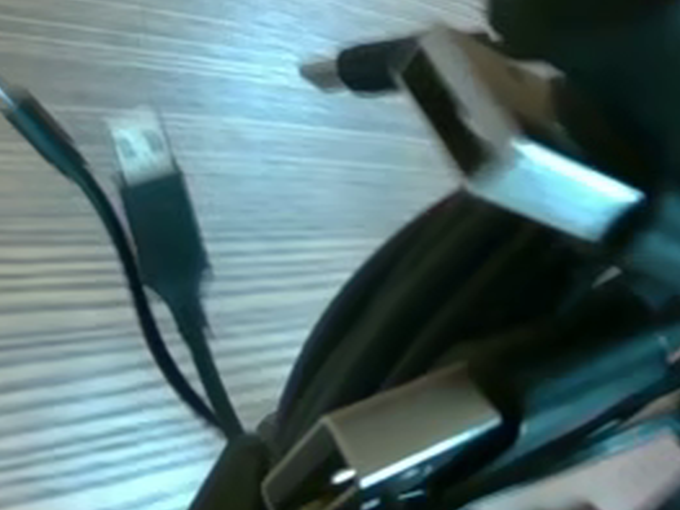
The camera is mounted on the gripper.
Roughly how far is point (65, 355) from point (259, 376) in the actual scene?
9.2 cm
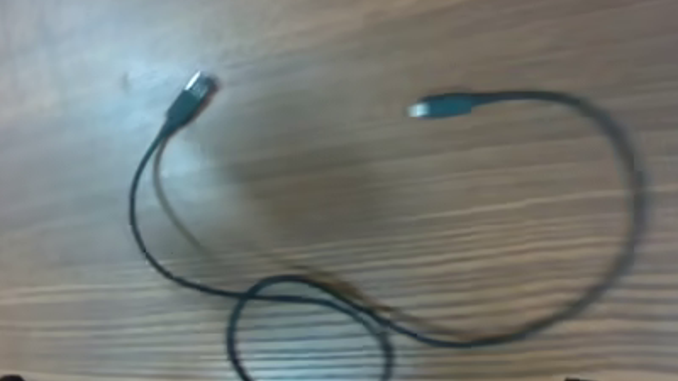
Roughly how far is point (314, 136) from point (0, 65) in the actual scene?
27.3 cm
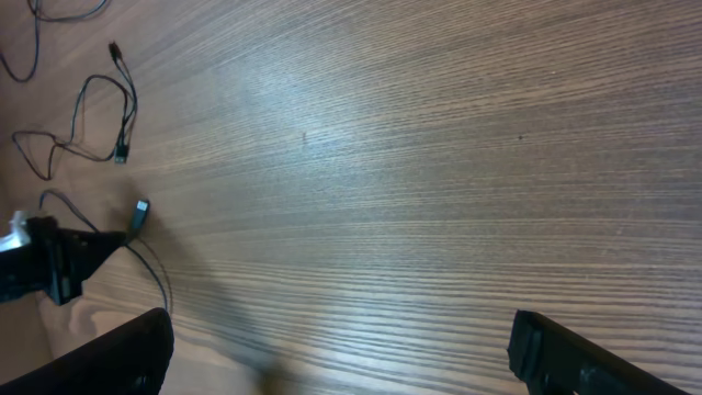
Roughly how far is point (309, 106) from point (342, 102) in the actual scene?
3.6 cm
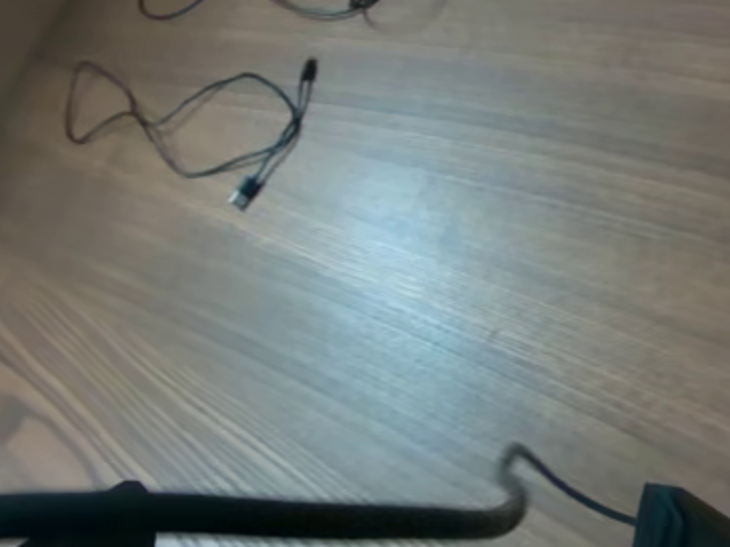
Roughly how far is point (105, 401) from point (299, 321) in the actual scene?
20.5 cm
